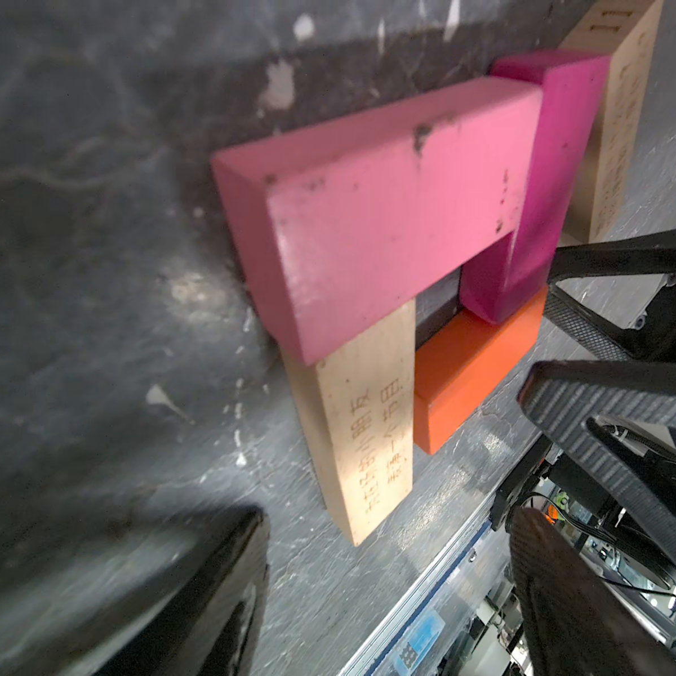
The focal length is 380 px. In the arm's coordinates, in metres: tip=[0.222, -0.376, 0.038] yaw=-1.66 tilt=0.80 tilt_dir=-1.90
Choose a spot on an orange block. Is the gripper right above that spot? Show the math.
Orange block: at (473, 353)
Going straight down, the gripper lands at: (363, 506)
Error right in the image ≈ 0.041 m
Error up in the image ≈ 0.027 m
Image right, in the arm's axes = (cos(yaw), sin(yaw)) = (cos(-1.66), sin(-1.66)) = (-0.089, -0.996)
Image up, in the arm's axes = (-sin(yaw), cos(yaw)) = (0.996, -0.089)
Move = error right * image right + error up * image up = 0.041 * (-0.089, -0.996) + 0.027 * (0.996, -0.089) = (0.023, -0.043) m
Goal = tip + move = (0.222, -0.376) + (0.023, -0.043) = (0.245, -0.419) m
Distance to move = sqrt(0.023^2 + (-0.043)^2) = 0.049 m
Lined up (within 0.02 m)? 0.049 >= 0.02, so no
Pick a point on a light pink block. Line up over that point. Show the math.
Light pink block: at (364, 203)
Going straight down, the gripper lands at: (363, 506)
Error right in the image ≈ 0.002 m
Error up in the image ≈ 0.078 m
Image right, in the arm's axes = (cos(yaw), sin(yaw)) = (cos(-1.66), sin(-1.66)) = (-0.089, -0.996)
Image up, in the arm's axes = (-sin(yaw), cos(yaw)) = (0.996, -0.089)
Move = error right * image right + error up * image up = 0.002 * (-0.089, -0.996) + 0.078 * (0.996, -0.089) = (0.078, -0.009) m
Goal = tip + move = (0.222, -0.376) + (0.078, -0.009) = (0.300, -0.385) m
Distance to move = sqrt(0.078^2 + (-0.009)^2) = 0.079 m
Lined up to begin with (within 0.02 m)? 0.079 >= 0.02, so no
